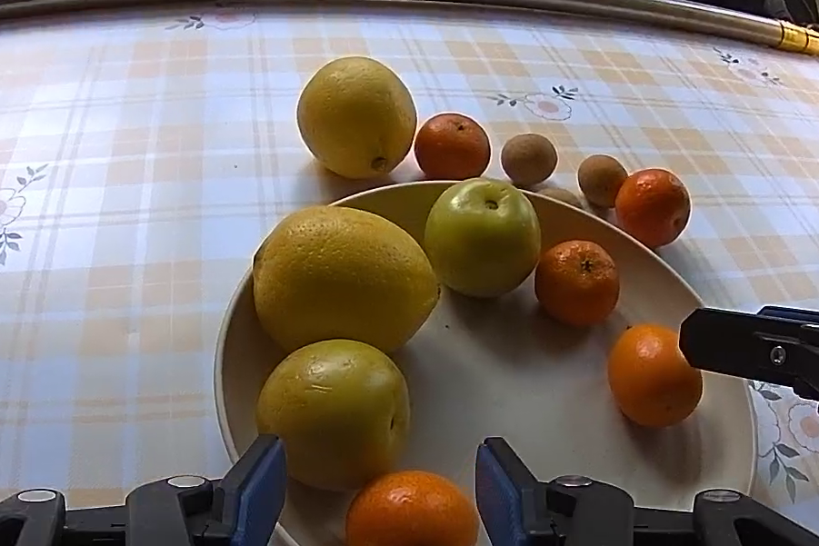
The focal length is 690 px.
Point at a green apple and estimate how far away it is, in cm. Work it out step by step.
Position in the image: (483, 232)
Edge pixels: (463, 181), (501, 294)
Span in pixels = sqrt((501 - 463)^2 + (294 - 181)^2) = 119 px
True span: about 4.7 cm
Distance = focal length * true span / span in pixels = 690 * 4.7 / 119 = 27.3 cm
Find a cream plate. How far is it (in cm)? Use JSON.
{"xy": [488, 367], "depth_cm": 25.8}
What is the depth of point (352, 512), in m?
0.18
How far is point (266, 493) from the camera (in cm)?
11.6
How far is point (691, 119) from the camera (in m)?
0.42
